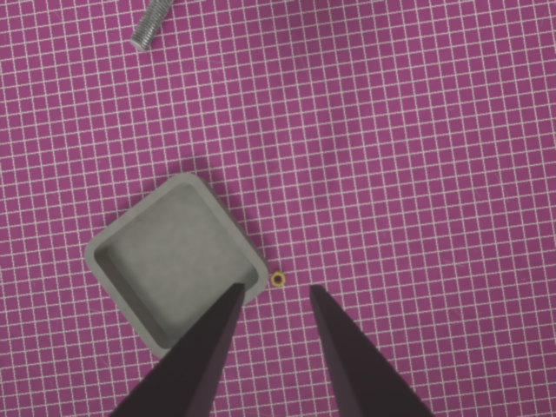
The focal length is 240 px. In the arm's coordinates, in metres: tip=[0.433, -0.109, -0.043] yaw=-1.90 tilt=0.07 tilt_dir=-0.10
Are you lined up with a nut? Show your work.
Nut: at (275, 282)
Spot straight below the gripper: (278, 267)
Gap right in the image: about -0.003 m
Gap up in the image: about -0.010 m
Image right, in the arm's axes = (cos(yaw), sin(yaw)) = (cos(-1.90), sin(-1.90)) = (-0.323, -0.946)
Image up, in the arm's axes = (-sin(yaw), cos(yaw)) = (0.946, -0.323)
Move = gap right * image right + gap up * image up = -0.003 * (-0.323, -0.946) + (-0.010) * (0.946, -0.323) = (-0.008, 0.006) m
Target = tip + move = (0.433, -0.109) + (-0.008, 0.006) = (0.425, -0.103) m
Length of the move = sqrt((-0.008)^2 + 0.006^2) = 0.010 m
Lined up (within 0.02 m)? 0.010 < 0.02, so yes
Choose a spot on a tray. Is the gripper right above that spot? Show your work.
Tray: at (174, 260)
Spot straight below the gripper: (278, 267)
Gap right in the image: about -0.078 m
Gap up in the image: about 0.004 m
Image right, in the arm's axes = (cos(yaw), sin(yaw)) = (cos(-1.90), sin(-1.90)) = (-0.323, -0.946)
Image up, in the arm's axes = (-sin(yaw), cos(yaw)) = (0.946, -0.323)
Move = gap right * image right + gap up * image up = -0.078 * (-0.323, -0.946) + 0.004 * (0.946, -0.323) = (0.029, 0.072) m
Target = tip + move = (0.433, -0.109) + (0.029, 0.072) = (0.462, -0.037) m
Length of the move = sqrt(0.029^2 + 0.072^2) = 0.078 m
Lined up (within 0.02 m)? 0.078 >= 0.02, so no
